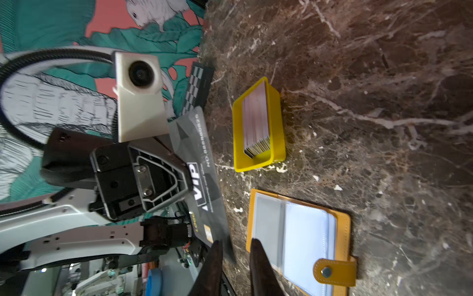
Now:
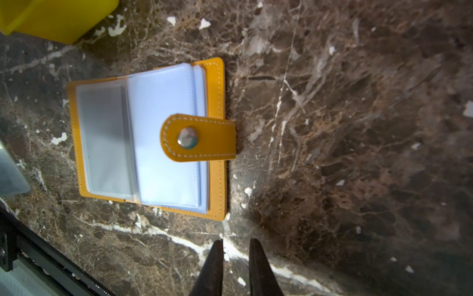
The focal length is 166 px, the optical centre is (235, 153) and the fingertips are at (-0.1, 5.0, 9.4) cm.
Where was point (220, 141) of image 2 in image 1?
[345, 275]
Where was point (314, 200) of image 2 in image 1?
out of view
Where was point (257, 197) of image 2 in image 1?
out of view
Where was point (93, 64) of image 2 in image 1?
[265, 181]
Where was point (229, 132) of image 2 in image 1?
[351, 270]
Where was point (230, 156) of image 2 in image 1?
[351, 284]
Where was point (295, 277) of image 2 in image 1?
out of view
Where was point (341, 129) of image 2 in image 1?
out of view
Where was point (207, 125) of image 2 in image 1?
[338, 265]
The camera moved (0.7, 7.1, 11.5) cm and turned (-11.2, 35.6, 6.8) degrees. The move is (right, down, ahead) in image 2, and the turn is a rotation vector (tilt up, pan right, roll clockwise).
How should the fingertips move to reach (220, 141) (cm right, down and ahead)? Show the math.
Same point in image 1: (345, 275)
Lens distortion: small, but non-square pixels can throw off triangulation
Depth by eye ≈ 9.4 cm
Right of the camera = (x − centre x) × depth ÷ focal length = (220 − 235) × 9.4 ÷ 166 = -0.8 cm
Down from the camera = (y − centre y) × depth ÷ focal length = (141 − 153) × 9.4 ÷ 166 = -0.7 cm
Offset = (right, down, depth) − fingertips = (-0.8, -0.7, 9.4) − (-0.1, 5.0, 9.4) = (-0.7, -5.7, 0.0) cm
Between the fingers? no
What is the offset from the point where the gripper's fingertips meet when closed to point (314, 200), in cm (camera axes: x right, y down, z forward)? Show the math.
Same point in image 1: out of view, so can't triangulate
Depth by eye ≈ 10.2 cm
Right of the camera ≈ 4.9 cm
Down from the camera ≈ 2.7 cm
Offset = (right, down, depth) − fingertips = (4.9, 2.7, 10.2) − (-0.1, 5.0, 9.4) = (5.0, -2.3, 0.8) cm
Between the fingers? no
